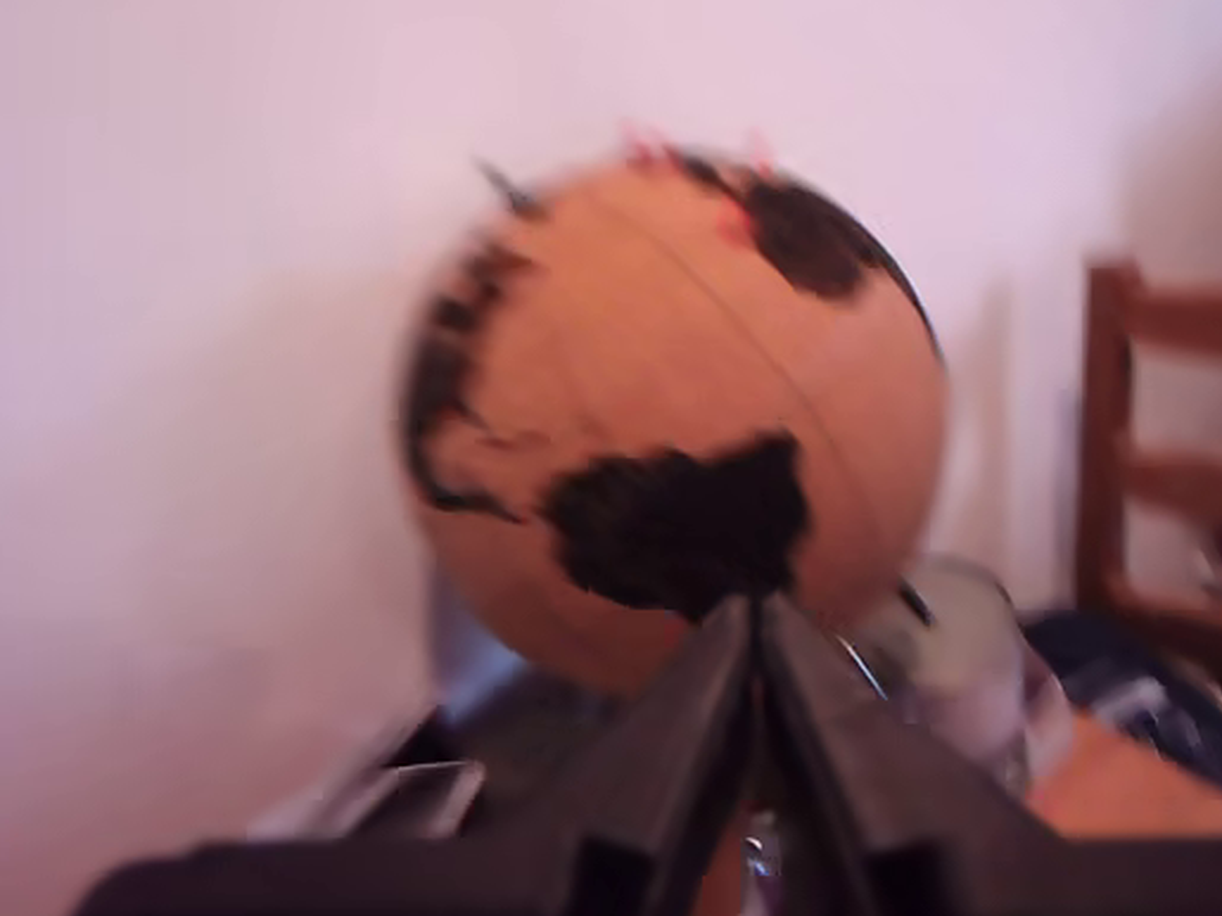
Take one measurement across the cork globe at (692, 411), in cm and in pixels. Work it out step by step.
True size ~ 22.0 cm
Opposite edges: (402, 462), (942, 368)
Apparent size = sqrt((942 - 402)**2 + (462 - 368)**2) = 548 px
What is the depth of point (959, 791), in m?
0.09
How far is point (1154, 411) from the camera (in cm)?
103.6
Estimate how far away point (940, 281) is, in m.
0.80
